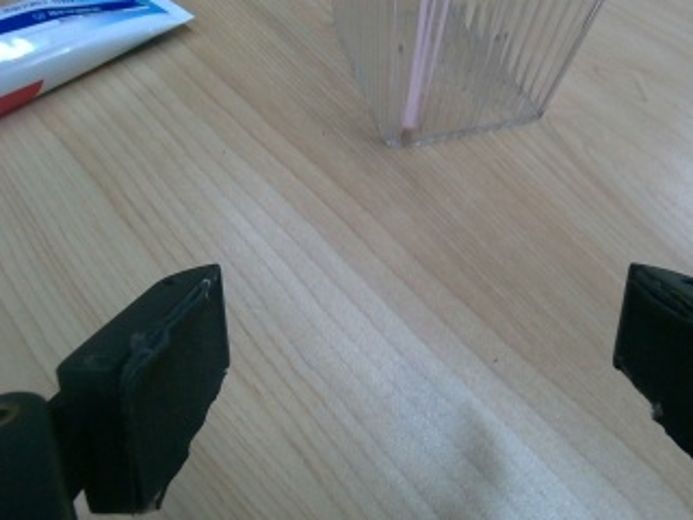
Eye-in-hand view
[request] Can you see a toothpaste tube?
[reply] yes
